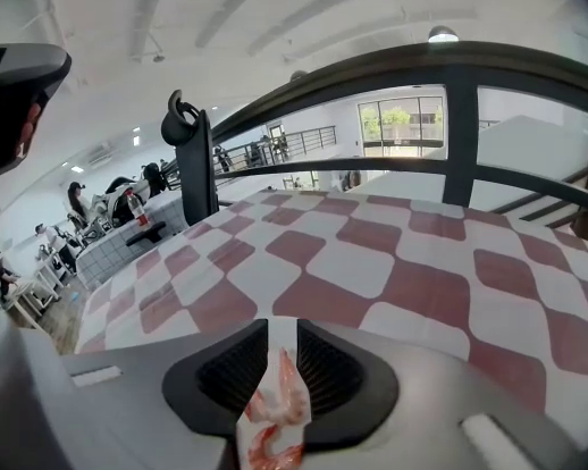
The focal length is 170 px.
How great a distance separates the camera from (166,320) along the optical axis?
0.561 feet

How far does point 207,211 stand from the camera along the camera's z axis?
1.831ft

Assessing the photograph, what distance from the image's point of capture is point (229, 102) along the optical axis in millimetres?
3444

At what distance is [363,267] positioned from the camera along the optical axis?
0.187m

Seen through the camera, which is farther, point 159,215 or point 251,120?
point 159,215

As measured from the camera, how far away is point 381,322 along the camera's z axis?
129 millimetres

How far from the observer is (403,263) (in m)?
0.175

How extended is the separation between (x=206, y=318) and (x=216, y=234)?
0.698 feet

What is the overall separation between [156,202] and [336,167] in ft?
4.062

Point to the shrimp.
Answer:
[286,392]

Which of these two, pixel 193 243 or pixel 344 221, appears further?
pixel 193 243

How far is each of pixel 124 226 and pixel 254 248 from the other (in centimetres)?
101.4

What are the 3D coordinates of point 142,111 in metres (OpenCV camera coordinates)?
(-3.143, -2.609, 2.339)

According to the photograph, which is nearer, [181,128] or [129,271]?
[129,271]

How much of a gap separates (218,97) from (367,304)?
4926 millimetres

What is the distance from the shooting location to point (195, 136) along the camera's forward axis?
49.1 centimetres

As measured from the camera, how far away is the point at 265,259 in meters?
0.241

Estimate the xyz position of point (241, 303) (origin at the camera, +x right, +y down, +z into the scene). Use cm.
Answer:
(-5.9, 7.8, 18.1)
